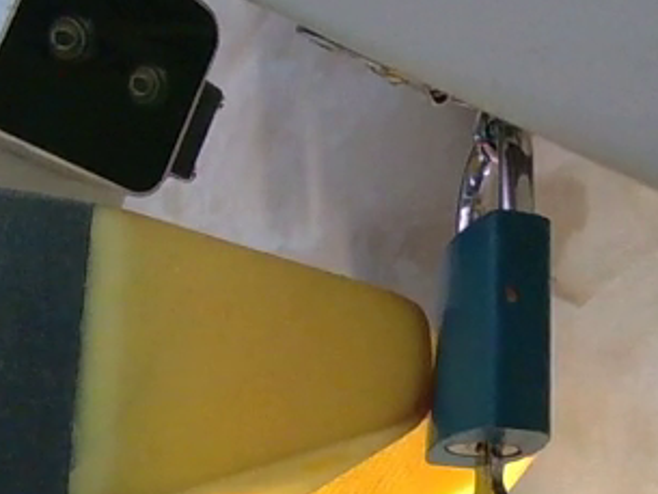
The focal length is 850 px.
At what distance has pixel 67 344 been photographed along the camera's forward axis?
92mm

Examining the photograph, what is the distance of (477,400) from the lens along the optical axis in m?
0.089

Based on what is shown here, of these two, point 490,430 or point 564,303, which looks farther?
point 564,303

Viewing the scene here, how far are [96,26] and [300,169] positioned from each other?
0.109 meters

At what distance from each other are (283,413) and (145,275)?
0.82 inches

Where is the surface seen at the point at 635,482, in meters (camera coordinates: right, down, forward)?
(0.051, 0.039, 0.134)

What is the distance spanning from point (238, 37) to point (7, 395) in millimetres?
269

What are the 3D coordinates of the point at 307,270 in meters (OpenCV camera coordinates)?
(-0.002, 0.003, 0.101)

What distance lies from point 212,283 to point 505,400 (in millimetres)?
34

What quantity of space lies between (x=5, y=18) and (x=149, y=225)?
7.4 cm

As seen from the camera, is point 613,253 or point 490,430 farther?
point 613,253

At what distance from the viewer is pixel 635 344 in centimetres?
14.2

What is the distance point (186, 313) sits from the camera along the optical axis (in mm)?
94

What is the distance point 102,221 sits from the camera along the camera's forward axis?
9.7cm

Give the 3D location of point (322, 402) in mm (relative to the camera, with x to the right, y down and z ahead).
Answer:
(0, 17, 95)

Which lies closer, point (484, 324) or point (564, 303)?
point (484, 324)

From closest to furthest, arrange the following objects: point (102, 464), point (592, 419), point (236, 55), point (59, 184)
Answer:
point (102, 464)
point (592, 419)
point (59, 184)
point (236, 55)

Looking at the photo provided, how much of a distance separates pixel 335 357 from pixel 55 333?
0.096 ft

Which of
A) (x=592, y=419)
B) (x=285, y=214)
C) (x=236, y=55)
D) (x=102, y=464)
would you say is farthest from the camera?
(x=236, y=55)

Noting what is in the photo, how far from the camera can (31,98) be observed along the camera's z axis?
159mm

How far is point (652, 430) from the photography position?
0.134 m

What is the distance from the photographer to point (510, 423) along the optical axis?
86 millimetres

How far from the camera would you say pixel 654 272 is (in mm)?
142
